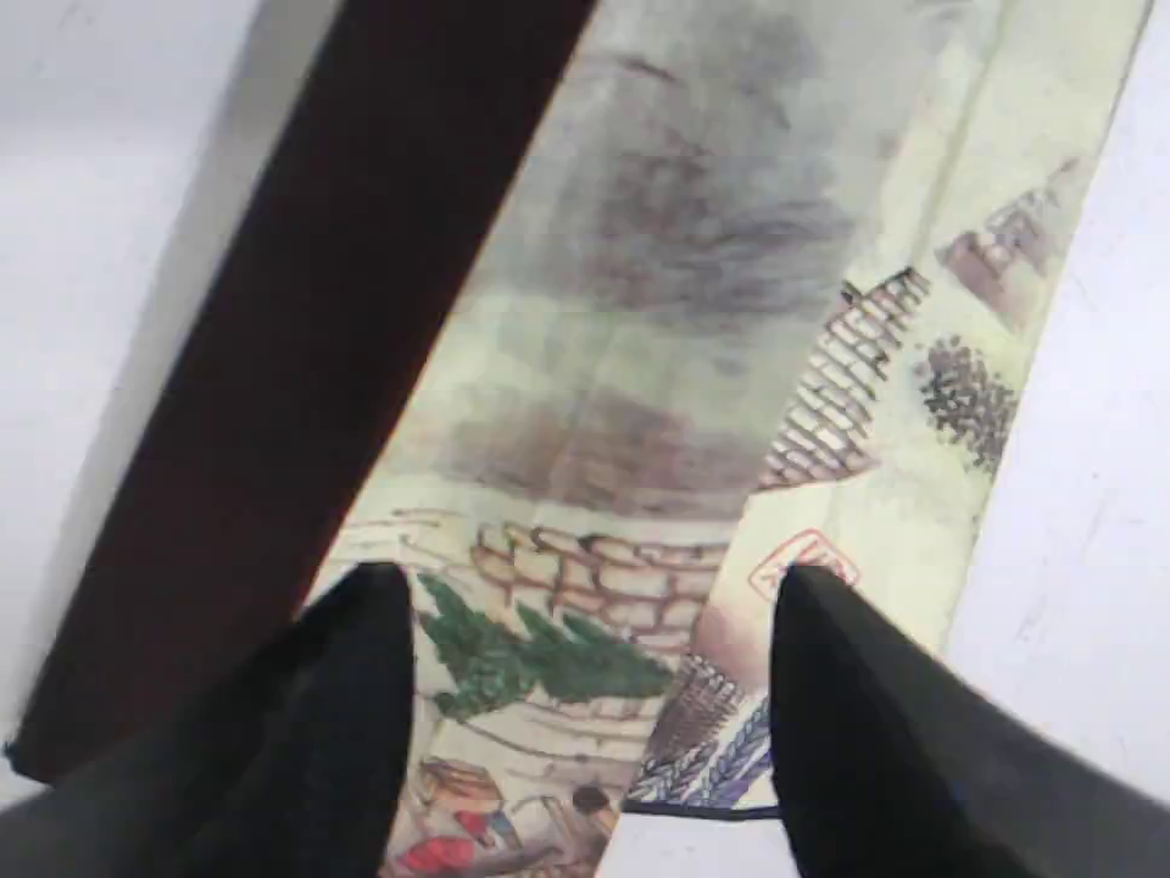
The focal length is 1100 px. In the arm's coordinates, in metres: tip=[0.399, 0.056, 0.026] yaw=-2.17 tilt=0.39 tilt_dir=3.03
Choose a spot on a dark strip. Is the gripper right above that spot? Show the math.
Dark strip: pixel (433, 77)
Going straight down, the gripper lands at: (573, 565)
Gap right in the picture ≈ -0.010 m
Gap up in the picture ≈ 0.054 m
Picture right, in the arm's axes = (cos(yaw), sin(yaw)) = (cos(-2.17), sin(-2.17)) = (-0.564, -0.826)
Picture up, in the arm's axes = (-sin(yaw), cos(yaw)) = (0.826, -0.564)
Move = gap right * picture right + gap up * picture up = -0.010 * (-0.564, -0.826) + 0.054 * (0.826, -0.564) = (0.050, -0.022) m
Target = tip + move = (0.399, 0.056) + (0.050, -0.022) = (0.449, 0.034) m
Length of the move = sqrt(0.050^2 + (-0.022)^2) = 0.055 m
Lined up (within 0.02 m)? 0.055 >= 0.02, so no
